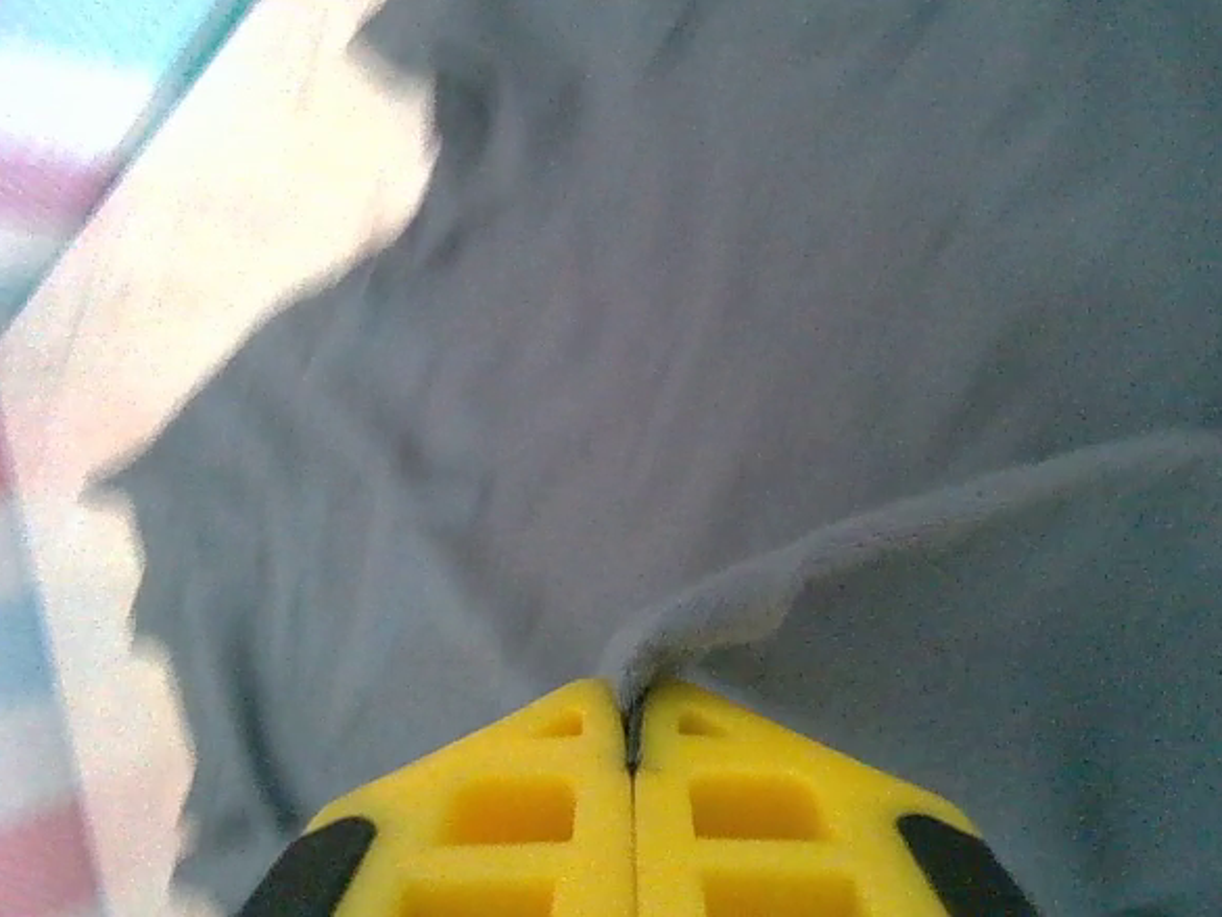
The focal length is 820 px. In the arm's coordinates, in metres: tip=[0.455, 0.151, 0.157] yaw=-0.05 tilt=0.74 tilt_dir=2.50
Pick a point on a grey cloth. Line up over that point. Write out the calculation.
Grey cloth: pixel (838, 544)
Where the gripper would land: (969, 525)
Offset right in the image ~ -0.035 m
Offset up in the image ~ -0.009 m
Image right, in the arm's axes = (cos(yaw), sin(yaw)) = (cos(-0.05), sin(-0.05)) = (0.999, -0.050)
Image up, in the arm's axes = (-sin(yaw), cos(yaw)) = (0.050, 0.999)
Move = offset right * image right + offset up * image up = -0.035 * (0.999, -0.050) + (-0.009) * (0.050, 0.999) = (-0.035, -0.007) m
Target = tip + move = (0.455, 0.151) + (-0.035, -0.007) = (0.420, 0.144) m
Distance to move = sqrt((-0.035)**2 + (-0.007)**2) = 0.036 m
Lined up before moving (within 0.02 m)? 0.036 >= 0.02, so no
